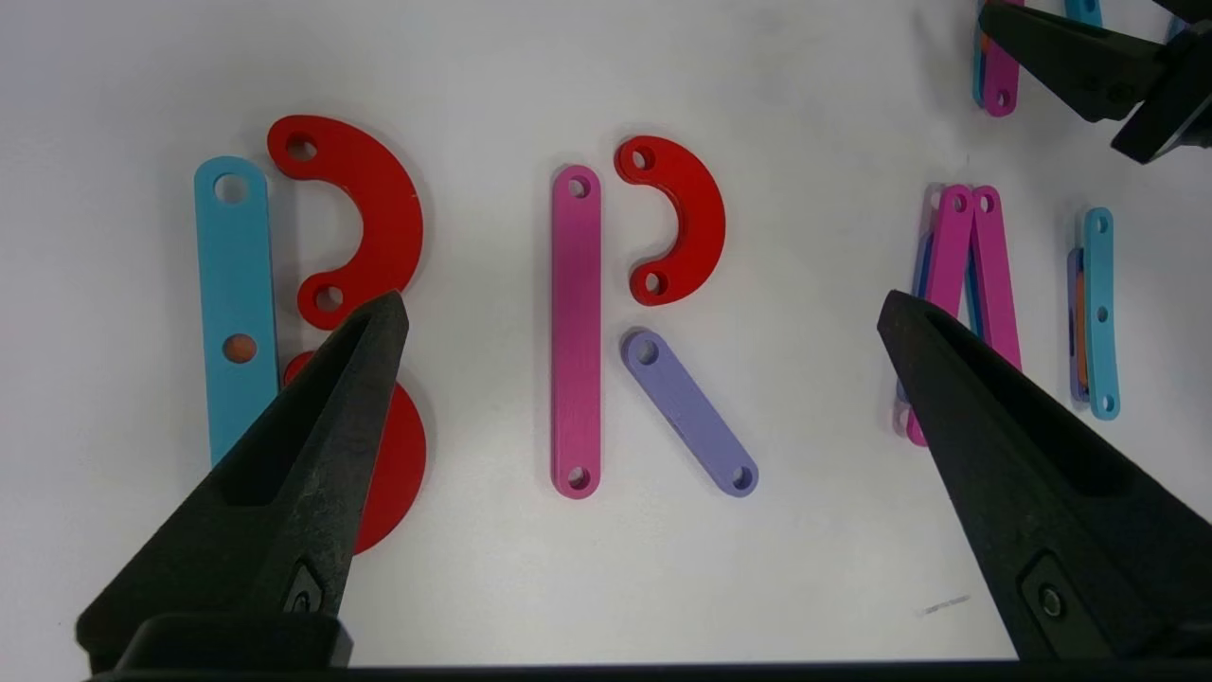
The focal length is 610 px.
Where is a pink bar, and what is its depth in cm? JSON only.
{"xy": [579, 190], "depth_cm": 24.4}
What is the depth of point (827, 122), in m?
0.288
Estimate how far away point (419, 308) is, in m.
0.224
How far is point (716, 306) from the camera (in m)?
0.267
